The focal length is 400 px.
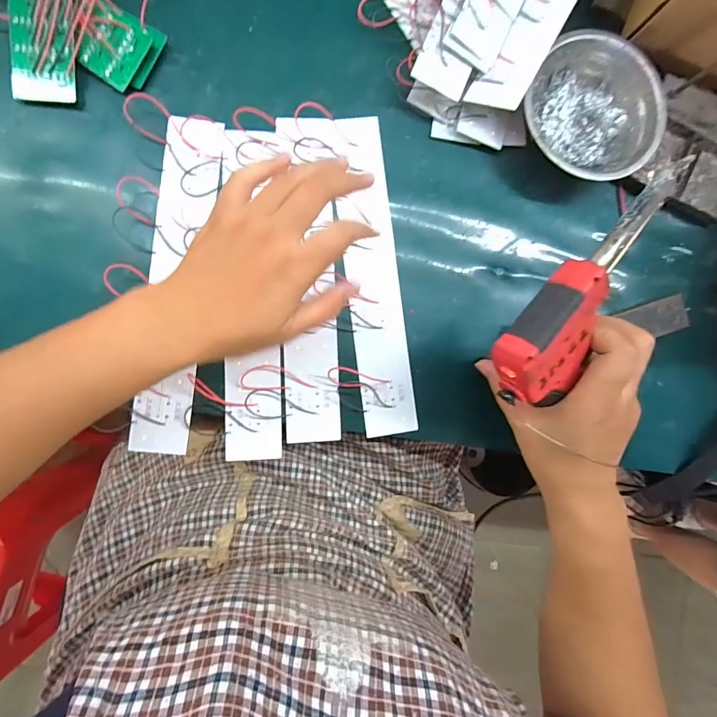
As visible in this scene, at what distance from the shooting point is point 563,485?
29.9 cm

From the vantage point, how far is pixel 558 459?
295mm

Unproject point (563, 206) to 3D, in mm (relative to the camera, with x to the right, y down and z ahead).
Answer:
(191, -143, 377)

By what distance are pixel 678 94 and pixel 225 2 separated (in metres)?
0.414

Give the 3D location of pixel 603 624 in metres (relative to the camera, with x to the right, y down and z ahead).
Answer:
(0.180, 0.196, 0.307)

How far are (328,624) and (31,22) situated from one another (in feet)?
1.564

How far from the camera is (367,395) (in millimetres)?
351

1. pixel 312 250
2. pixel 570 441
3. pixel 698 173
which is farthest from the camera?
pixel 698 173

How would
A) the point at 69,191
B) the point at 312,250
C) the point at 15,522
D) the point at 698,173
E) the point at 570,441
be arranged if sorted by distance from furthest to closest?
the point at 15,522, the point at 698,173, the point at 69,191, the point at 570,441, the point at 312,250

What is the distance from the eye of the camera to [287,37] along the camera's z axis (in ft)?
1.106

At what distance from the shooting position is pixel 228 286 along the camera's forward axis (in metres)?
0.228

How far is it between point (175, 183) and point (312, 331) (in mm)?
167

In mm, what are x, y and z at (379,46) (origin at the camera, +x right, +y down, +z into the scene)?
(18, -279, 347)

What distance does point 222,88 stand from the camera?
330 mm

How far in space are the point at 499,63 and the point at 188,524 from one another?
0.478 m

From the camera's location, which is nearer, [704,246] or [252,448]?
[252,448]

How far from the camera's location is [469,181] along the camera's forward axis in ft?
1.191

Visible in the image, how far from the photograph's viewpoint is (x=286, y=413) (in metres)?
0.339

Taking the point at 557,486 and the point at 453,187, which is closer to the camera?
the point at 557,486

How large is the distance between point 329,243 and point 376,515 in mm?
270

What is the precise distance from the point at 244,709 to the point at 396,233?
12.87 inches

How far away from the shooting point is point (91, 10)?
29.6 centimetres

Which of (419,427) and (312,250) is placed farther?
(419,427)
